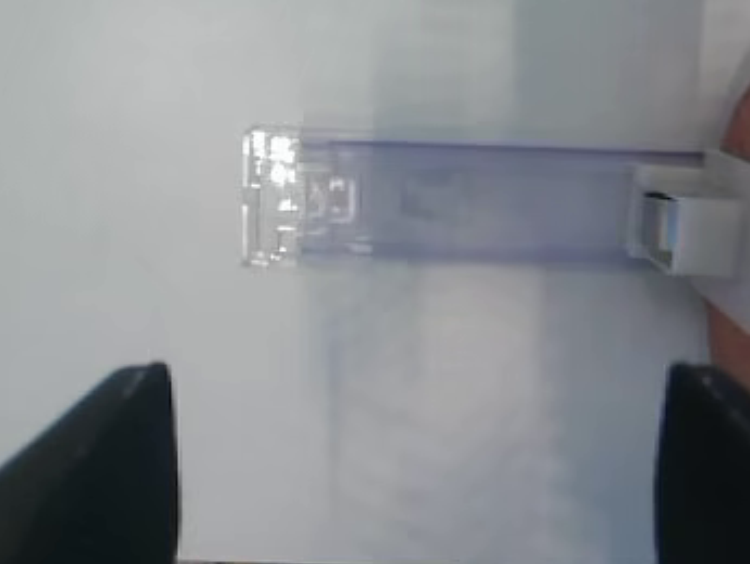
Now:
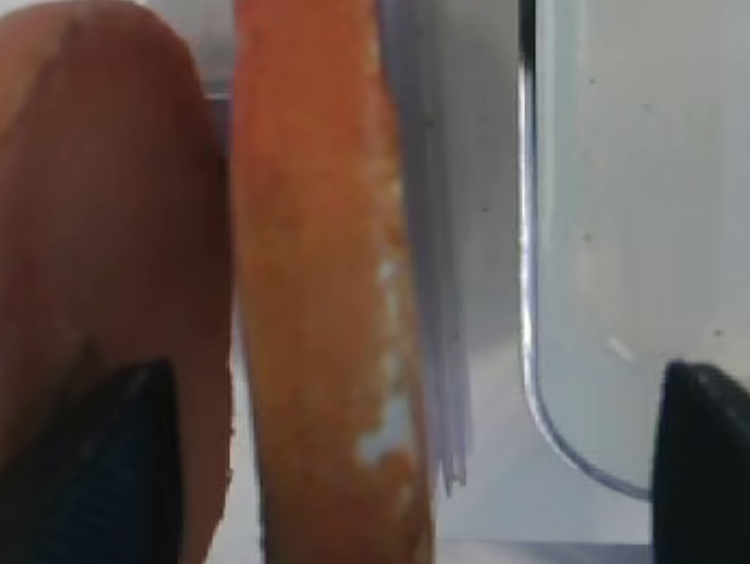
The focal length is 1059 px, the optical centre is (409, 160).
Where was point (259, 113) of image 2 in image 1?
out of view
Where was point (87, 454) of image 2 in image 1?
on the gripper
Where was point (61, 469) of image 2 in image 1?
on the gripper
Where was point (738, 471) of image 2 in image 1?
on the gripper
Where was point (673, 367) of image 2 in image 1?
on the gripper
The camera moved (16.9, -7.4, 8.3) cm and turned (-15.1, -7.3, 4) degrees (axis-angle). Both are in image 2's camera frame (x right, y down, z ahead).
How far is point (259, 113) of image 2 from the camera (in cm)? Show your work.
Same point in image 1: out of view, so can't triangulate
Estimated depth ≈ 10.5 cm
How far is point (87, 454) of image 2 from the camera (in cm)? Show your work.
Same point in image 1: it moves with the camera, so can't triangulate
Estimated depth ≈ 9.4 cm
